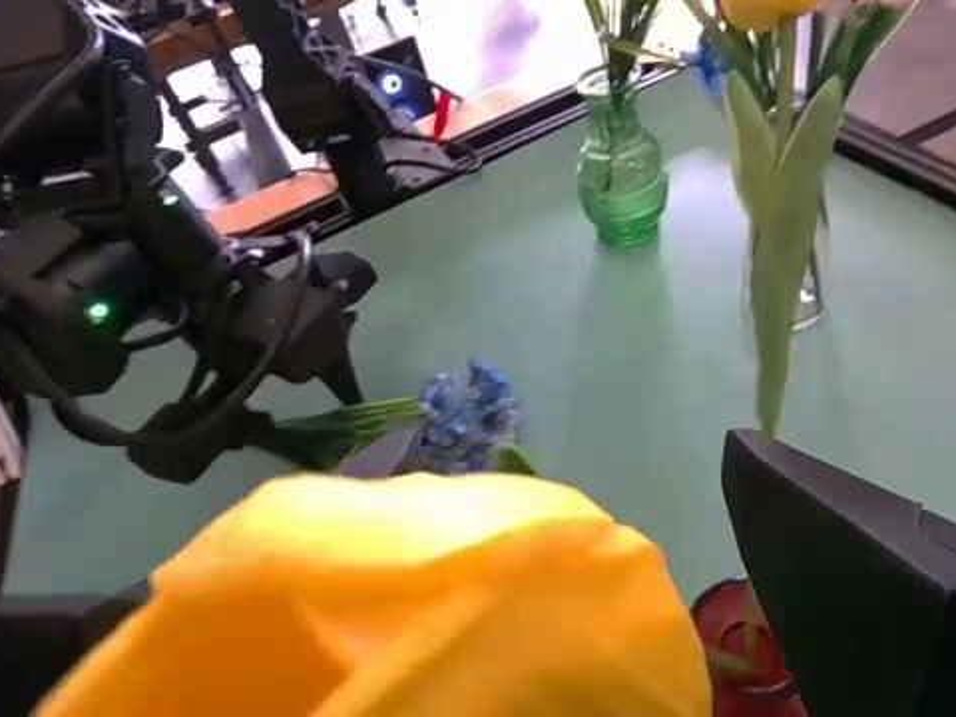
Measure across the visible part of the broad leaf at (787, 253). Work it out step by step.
True span ≈ 1.6 cm
Edges: (753, 247), (808, 258)
Span in the image = sqrt((808 - 753)^2 + (258 - 247)^2) = 56 px
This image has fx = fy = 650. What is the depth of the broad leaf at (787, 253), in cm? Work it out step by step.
Distance from the camera = focal length * true span / span in the image = 650 * 1.6 / 56 = 18.6 cm
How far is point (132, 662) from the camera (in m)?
0.038
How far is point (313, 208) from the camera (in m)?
0.681
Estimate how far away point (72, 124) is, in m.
0.294
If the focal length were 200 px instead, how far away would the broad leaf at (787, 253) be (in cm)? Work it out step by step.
Distance from the camera = focal length * true span / span in the image = 200 * 1.6 / 56 = 5.7 cm
